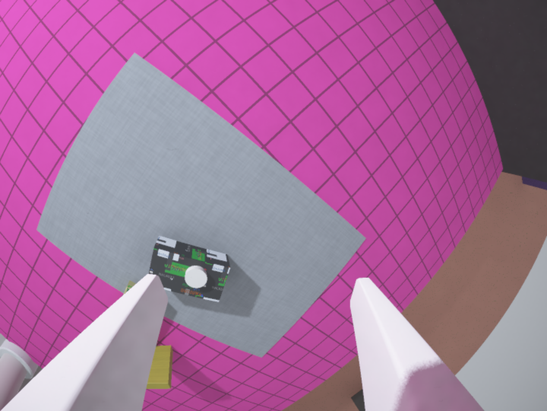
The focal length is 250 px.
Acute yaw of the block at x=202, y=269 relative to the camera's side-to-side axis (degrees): 21
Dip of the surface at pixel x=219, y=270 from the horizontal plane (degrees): 1
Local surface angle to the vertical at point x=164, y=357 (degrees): 0
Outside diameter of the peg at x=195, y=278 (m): 0.025
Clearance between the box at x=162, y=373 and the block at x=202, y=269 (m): 0.127
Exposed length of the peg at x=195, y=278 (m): 0.008
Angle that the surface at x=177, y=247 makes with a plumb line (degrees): 0
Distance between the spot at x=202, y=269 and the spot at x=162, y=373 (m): 0.174
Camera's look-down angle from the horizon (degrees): 69
